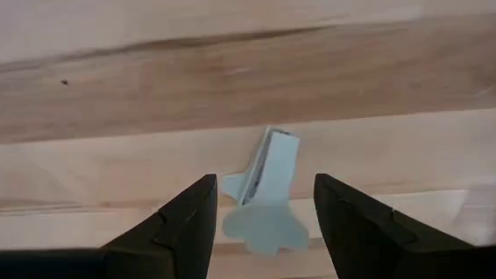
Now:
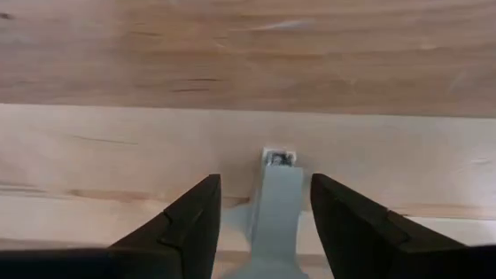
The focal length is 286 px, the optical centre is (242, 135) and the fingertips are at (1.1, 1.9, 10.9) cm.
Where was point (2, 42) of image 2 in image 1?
[61, 99]
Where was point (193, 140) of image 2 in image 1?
[201, 152]
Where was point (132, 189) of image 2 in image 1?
[152, 197]
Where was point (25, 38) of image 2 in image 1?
[77, 95]
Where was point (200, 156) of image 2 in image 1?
[206, 164]
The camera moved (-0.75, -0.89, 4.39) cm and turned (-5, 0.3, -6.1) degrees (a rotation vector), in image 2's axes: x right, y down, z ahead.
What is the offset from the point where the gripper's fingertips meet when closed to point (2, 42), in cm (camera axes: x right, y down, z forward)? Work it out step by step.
Same point in image 1: (61, 99)
Lens distortion: small
With the camera's turn undone = (61, 99) rotated by (5, -0.3, 6.1) degrees = (62, 54)
Disparity in x = 62 - 2 = 60 px
Pixels from centre = 62 - 242 = -180 px
Depth = (focal length * move right - pixels from centre * move ahead) / disparity = (286 * (-0.75) - (-180) * 4.39) / 60 = (-214.5 - (-790.2)) / 60 = 575.7 / 60 = 9.6 cm
Right of the camera ≈ -8.2 cm
Down from the camera ≈ -3.2 cm
From the fingertips = (right, down, depth) - fingertips = (-8.2, -3.2, 9.6) - (1.1, 1.9, 10.9) = (-9.3, -5.1, -1.3) cm
Would closing now pinch that exact spot? no
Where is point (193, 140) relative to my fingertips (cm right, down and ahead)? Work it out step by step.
Same point in image 1: (201, 152)
Lens distortion: small
With the camera's turn undone = (201, 152) rotated by (5, -0.3, 6.1) degrees = (199, 123)
Disparity in y = 123 - 140 = -17 px
Pixels from centre = 123 - 135 = -12 px
Depth = (focal length * move down - pixels from centre * move ahead) / disparity = (286 * (-0.89) - (-12) * 4.39) / (-17) = (-254.54 - (-52.68)) / (-17) = -201.86 / (-17) = 11.9 cm
Right of the camera = (x - centre x) * depth / focal length = (193 - 242) * 11.9 / 286 = -2.0 cm
Down from the camera = (y - centre y) * depth / focal length = (140 - 135) * 11.9 / 286 = 0.2 cm
From the fingertips = (right, down, depth) - fingertips = (-2.0, 0.2, 11.9) - (1.1, 1.9, 10.9) = (-3.1, -1.7, 1.0) cm
Would closing now pinch that exact spot? maybe
